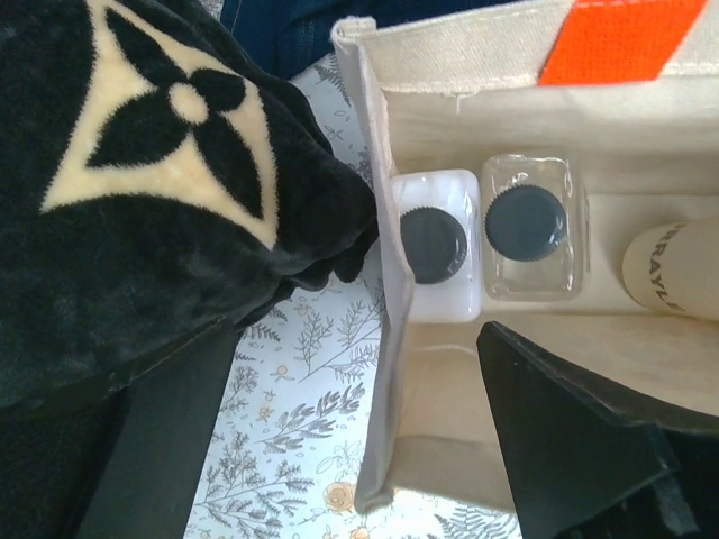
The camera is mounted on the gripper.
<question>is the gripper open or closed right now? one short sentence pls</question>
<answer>The gripper is open.</answer>
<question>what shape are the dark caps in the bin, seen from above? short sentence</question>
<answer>The dark caps are round.</answer>
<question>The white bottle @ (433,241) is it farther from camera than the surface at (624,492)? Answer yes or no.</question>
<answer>Yes.</answer>
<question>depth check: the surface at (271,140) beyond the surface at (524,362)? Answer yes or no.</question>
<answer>Yes.</answer>
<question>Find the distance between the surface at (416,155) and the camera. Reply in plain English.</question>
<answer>I'd say 8.4 inches.</answer>
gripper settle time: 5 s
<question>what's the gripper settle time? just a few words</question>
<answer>5 s</answer>
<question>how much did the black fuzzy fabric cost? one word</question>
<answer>Unknown</answer>
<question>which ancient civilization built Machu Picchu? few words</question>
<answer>The Inca</answer>
